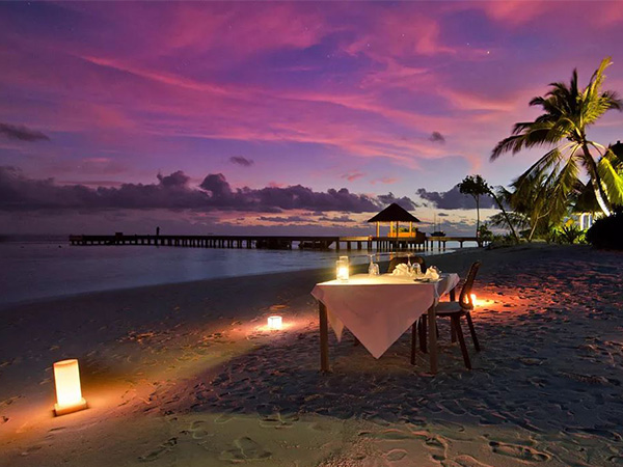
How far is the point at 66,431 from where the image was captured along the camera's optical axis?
3078 mm

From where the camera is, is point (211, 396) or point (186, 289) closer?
point (211, 396)

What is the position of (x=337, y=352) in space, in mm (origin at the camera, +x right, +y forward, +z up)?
(278, 4531, -1220)

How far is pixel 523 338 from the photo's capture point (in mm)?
4640

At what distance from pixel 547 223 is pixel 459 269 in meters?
7.63

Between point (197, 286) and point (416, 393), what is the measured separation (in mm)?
9245

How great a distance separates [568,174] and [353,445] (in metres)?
15.3

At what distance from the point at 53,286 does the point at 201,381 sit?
49.6 ft

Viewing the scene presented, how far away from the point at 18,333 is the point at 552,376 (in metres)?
7.14

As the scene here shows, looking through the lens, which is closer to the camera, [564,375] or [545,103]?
[564,375]

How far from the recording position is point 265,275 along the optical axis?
568 inches

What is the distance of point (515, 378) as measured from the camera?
344 cm

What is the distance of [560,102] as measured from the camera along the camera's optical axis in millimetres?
13370

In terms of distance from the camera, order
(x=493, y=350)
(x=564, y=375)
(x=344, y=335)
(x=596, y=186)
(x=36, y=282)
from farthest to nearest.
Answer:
(x=36, y=282), (x=596, y=186), (x=344, y=335), (x=493, y=350), (x=564, y=375)

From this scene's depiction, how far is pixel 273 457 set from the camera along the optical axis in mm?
2459

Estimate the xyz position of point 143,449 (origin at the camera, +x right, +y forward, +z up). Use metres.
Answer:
(-0.97, 2.67, -1.26)

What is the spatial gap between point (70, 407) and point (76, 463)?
94cm

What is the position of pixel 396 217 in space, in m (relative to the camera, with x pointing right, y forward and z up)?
(4.96, 25.49, 0.93)

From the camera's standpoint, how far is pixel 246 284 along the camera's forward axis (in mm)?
11639

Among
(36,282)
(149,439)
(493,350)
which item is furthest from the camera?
(36,282)

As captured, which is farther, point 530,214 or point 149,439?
point 530,214

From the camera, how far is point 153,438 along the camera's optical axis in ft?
9.23

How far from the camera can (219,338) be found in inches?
221
